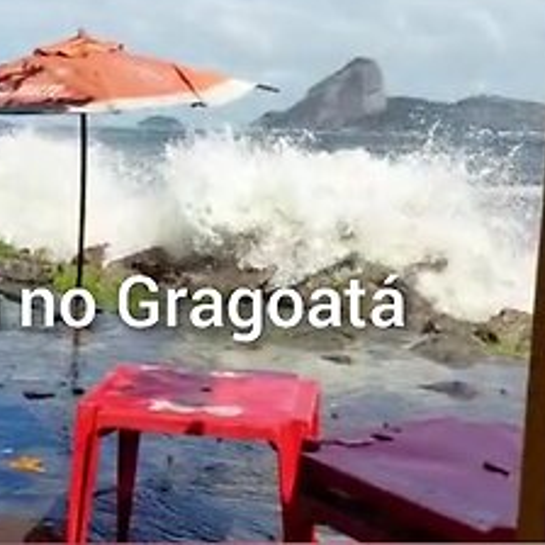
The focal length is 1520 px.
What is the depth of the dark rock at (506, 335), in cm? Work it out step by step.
Endpoints: (473, 332), (531, 332)
Physical span ≈ 32.1 cm
Span in pixels = 531 − 473 = 58 px
Distance = focal length × physical span / span in pixels = 1520 × 32.1 / 58 = 841.2 cm
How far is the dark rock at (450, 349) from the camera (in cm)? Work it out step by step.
Endpoints: (411, 343), (481, 359)
Physical span ≈ 37.6 cm
Span in pixels = √((481 − 411)² + (359 − 343)²) = 72 px
Distance = focal length × physical span / span in pixels = 1520 × 37.6 / 72 = 793.8 cm
